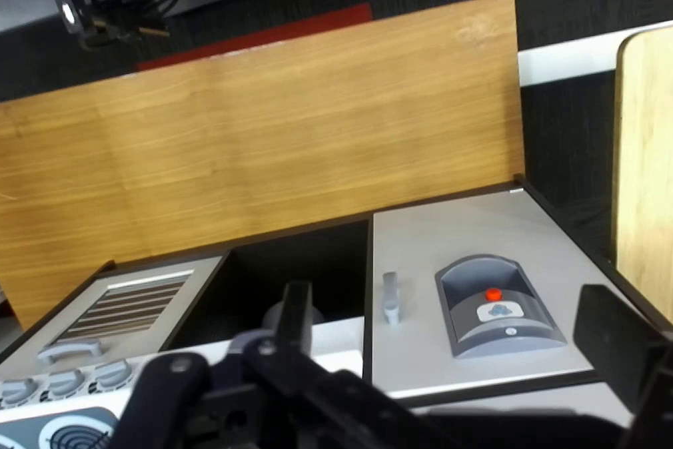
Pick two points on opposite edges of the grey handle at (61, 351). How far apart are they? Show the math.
Real span: about 9.3 cm
Endpoints: (37, 356), (100, 345)
Span in the image = sqrt((100 - 37)^2 + (356 - 345)^2) = 64 px
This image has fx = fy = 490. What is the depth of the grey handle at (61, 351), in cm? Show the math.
Distance = focal length * real span / span in the image = 490 * 9.3 / 64 = 71.2 cm
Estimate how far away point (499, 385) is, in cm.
44.0
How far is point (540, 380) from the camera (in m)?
0.43
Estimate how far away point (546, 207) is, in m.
0.79
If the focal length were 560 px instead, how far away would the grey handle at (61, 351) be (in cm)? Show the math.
Distance = focal length * real span / span in the image = 560 * 9.3 / 64 = 81.4 cm
